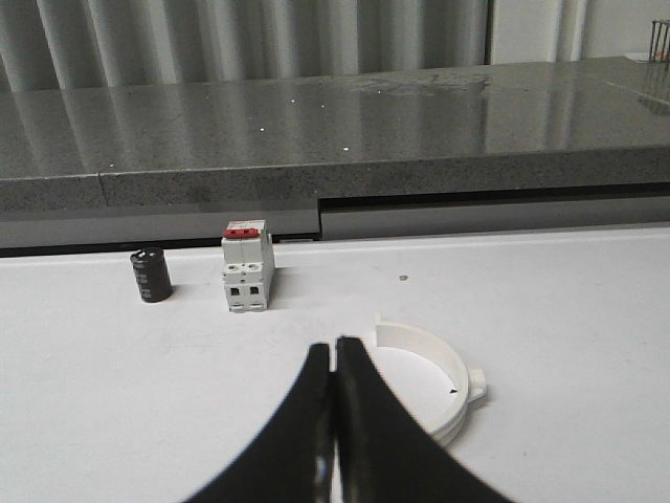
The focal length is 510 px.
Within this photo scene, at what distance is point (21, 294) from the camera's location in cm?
52.9

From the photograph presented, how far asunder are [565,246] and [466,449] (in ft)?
0.991

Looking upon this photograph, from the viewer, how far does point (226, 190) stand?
555 mm

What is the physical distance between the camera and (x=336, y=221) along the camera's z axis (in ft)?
1.932

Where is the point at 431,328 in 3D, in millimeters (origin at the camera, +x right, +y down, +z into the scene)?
(85, 75, 435)

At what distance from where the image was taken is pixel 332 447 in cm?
8.2

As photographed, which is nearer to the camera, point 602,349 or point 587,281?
point 602,349

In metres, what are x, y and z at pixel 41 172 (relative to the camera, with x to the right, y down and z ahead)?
(-0.318, -0.073, 0.569)

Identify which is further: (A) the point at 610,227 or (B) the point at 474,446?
(A) the point at 610,227

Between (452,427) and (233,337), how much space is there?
0.201m

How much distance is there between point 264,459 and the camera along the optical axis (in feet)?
0.231

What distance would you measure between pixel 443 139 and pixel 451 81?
387 millimetres

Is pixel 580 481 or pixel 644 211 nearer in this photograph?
pixel 580 481

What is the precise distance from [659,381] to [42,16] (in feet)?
3.905

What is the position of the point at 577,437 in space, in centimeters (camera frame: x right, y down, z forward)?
(15.3, 12.3, 32.5)

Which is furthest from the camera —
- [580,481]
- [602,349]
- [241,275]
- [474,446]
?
[241,275]

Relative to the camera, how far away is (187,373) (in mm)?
404

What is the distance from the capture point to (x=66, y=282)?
0.548 meters

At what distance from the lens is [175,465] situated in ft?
1.068

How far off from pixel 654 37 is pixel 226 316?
1024 millimetres

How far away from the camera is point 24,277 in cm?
56.3

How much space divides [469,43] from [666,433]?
900 millimetres

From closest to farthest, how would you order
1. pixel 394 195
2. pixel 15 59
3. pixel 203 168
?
pixel 203 168 < pixel 394 195 < pixel 15 59
